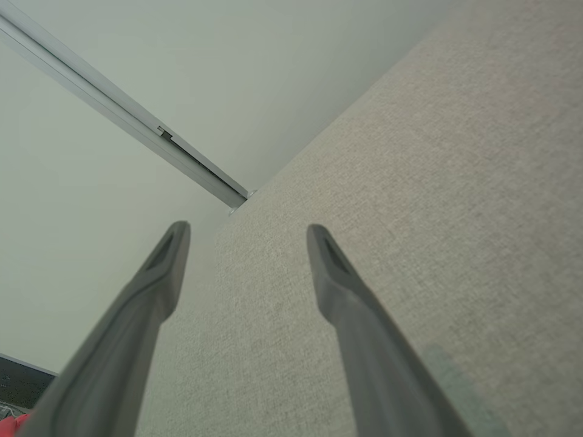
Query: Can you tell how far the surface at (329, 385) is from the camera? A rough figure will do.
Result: about 7 in
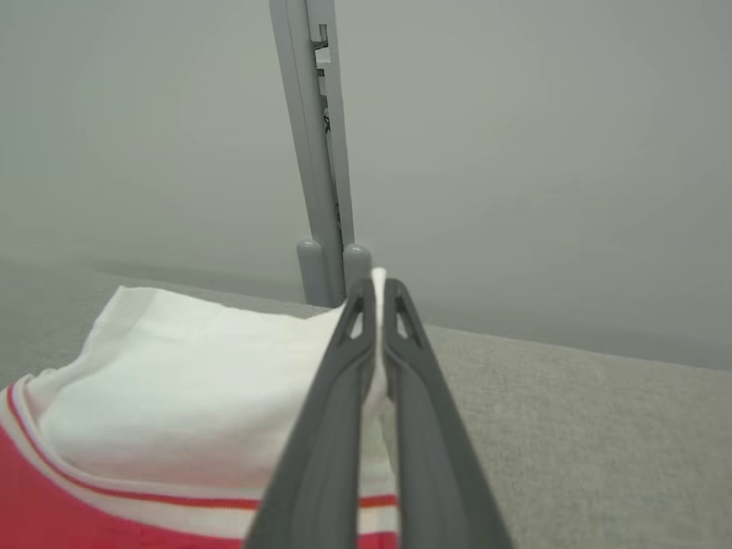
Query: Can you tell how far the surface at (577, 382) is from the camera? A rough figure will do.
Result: about 8 in
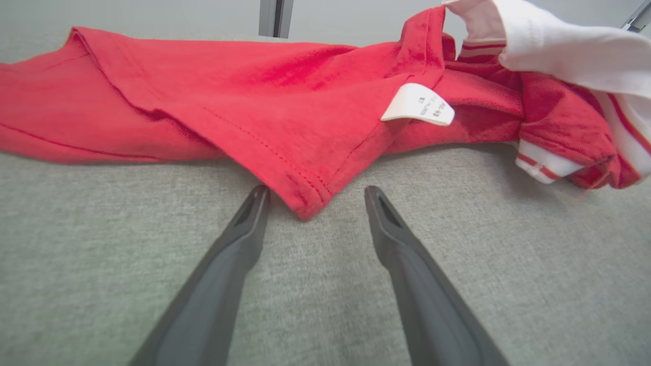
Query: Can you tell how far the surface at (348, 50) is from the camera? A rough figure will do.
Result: about 8 in
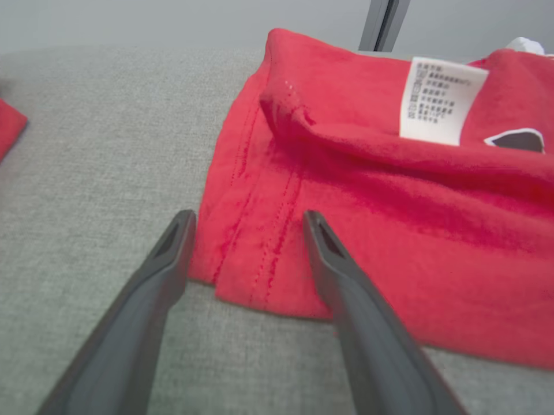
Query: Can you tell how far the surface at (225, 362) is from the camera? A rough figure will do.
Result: about 3 in
